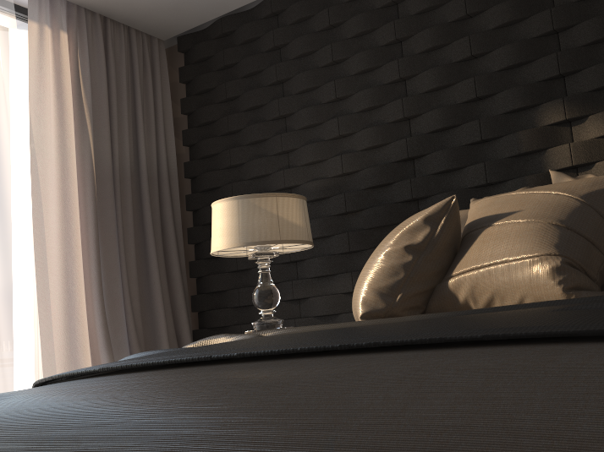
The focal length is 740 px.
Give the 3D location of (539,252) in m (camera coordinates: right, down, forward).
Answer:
(0.64, 0.07, 1.95)

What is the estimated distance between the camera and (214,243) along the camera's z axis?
3.36 meters

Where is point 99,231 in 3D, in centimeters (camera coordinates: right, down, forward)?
(-106, 3, 411)

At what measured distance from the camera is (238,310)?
4261mm

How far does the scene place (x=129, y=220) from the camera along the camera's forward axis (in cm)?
428

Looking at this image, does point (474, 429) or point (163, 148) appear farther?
point (163, 148)

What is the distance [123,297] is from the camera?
4105mm

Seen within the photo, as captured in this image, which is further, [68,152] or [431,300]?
[68,152]

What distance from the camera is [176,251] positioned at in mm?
4479

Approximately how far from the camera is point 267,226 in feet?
10.7

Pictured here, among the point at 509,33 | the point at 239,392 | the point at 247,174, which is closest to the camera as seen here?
the point at 239,392

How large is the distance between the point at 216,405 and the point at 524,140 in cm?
227

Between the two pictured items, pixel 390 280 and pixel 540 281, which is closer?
pixel 540 281

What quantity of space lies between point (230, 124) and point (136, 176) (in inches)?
24.6

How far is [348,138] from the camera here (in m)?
3.80

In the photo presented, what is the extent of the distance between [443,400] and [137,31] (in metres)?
4.10

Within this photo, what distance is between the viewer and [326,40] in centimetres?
393

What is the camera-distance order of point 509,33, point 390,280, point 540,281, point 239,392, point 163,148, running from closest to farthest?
point 239,392 → point 540,281 → point 390,280 → point 509,33 → point 163,148

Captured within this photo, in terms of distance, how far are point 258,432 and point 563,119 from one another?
7.65ft

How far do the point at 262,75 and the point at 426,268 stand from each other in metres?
2.32

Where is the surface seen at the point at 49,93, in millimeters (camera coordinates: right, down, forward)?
(-1273, -680, 3960)

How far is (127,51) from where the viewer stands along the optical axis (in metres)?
4.52

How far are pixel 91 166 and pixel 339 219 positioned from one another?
4.37 ft
